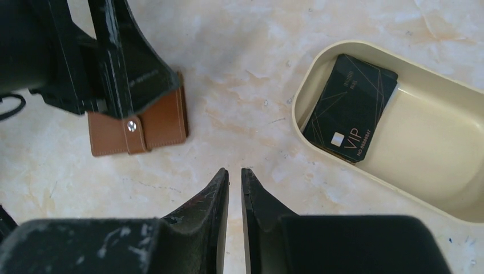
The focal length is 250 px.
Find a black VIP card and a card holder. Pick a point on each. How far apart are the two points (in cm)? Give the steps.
Black VIP card: pixel (360, 85), depth ~ 22.1 cm
Card holder: pixel (153, 129), depth ~ 25.5 cm
Offset across the image ~ 20.2 cm
Depth offset = 25.5 - 22.1 = 3.4 cm
Total distance = sqrt(offset across the image**2 + depth offset**2) = sqrt(20.2**2 + 3.4**2) = 20.5 cm
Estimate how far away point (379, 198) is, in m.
0.236
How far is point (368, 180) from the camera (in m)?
0.239
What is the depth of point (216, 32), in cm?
27.0
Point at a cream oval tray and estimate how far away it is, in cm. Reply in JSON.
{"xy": [424, 160], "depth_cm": 23.3}
